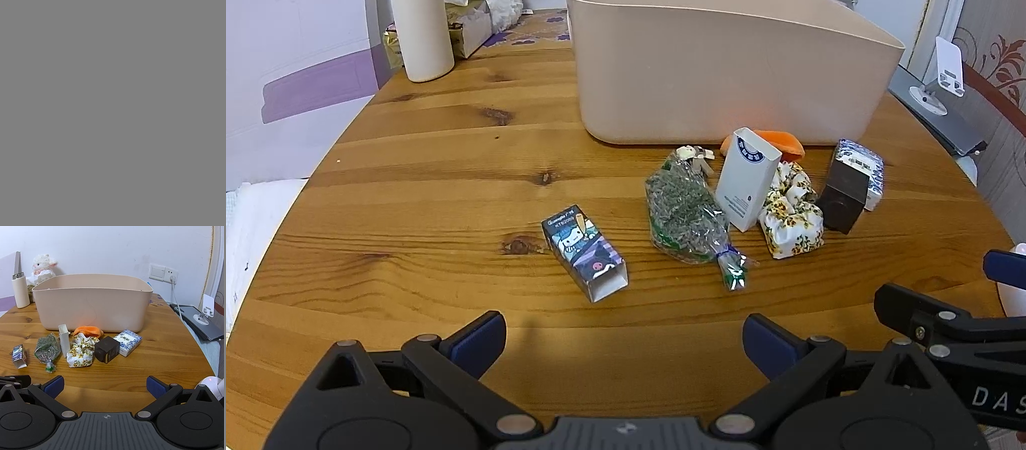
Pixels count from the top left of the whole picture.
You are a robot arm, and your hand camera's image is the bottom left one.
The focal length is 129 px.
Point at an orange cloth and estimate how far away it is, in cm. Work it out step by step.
Location: (89, 331)
Edges: (74, 330), (103, 332)
Span in the image = sqrt((103 - 74)^2 + (332 - 330)^2) = 29 px
True span: about 6.6 cm
Depth = focal length * true span / span in the image = 129 * 6.6 / 29 = 29.4 cm
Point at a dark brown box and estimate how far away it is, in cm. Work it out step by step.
Location: (107, 351)
Edges: (96, 358), (116, 340)
Span in the image = sqrt((116 - 96)^2 + (358 - 340)^2) = 27 px
True span: about 5.2 cm
Depth = focal length * true span / span in the image = 129 * 5.2 / 27 = 24.8 cm
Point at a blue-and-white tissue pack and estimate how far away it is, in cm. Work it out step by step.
Location: (127, 341)
Edges: (119, 333), (134, 349)
Span in the image = sqrt((134 - 119)^2 + (349 - 333)^2) = 22 px
True span: about 4.7 cm
Depth = focal length * true span / span in the image = 129 * 4.7 / 22 = 27.6 cm
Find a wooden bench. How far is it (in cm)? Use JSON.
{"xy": [168, 346], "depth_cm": 29.8}
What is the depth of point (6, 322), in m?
0.360
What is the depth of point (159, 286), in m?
0.637
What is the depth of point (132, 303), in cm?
26.1
